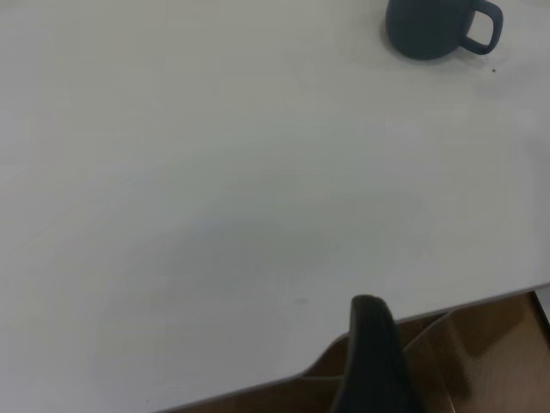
For this image, is the camera closer to point (517, 330) or not, when compared with point (340, 249)?
no

Which object lies further away from the lens, point (81, 53) or point (45, 200)?
Point (81, 53) is further away.

distance from camera to the grey cup seen at (433, 27)?
Roughly 54.7 centimeters.

Quick one: depth of point (60, 128)?
About 55.4 centimeters.

Report the depth value at point (275, 76).
58.5 centimeters or so.

